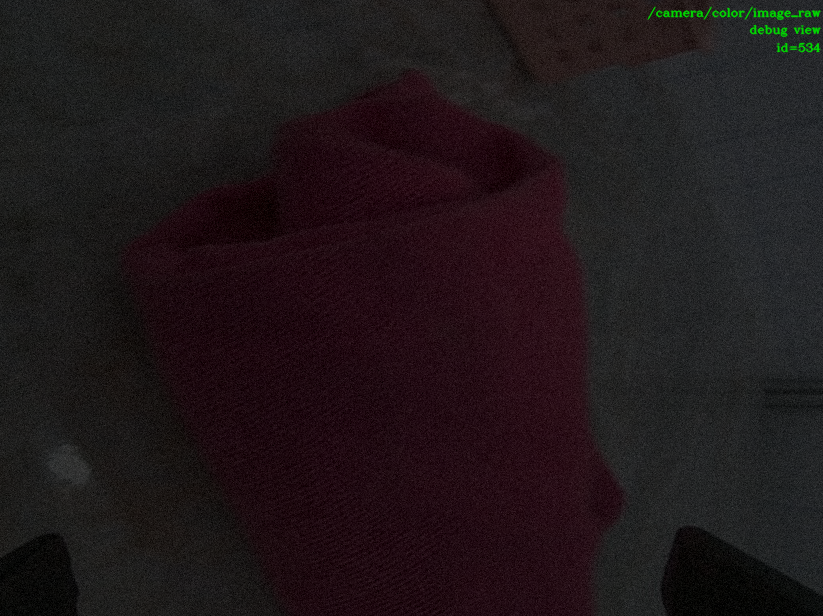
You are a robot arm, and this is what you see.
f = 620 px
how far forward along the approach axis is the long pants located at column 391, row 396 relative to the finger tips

About 44 millimeters

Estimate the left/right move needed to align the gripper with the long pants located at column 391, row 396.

Right by 5 millimeters

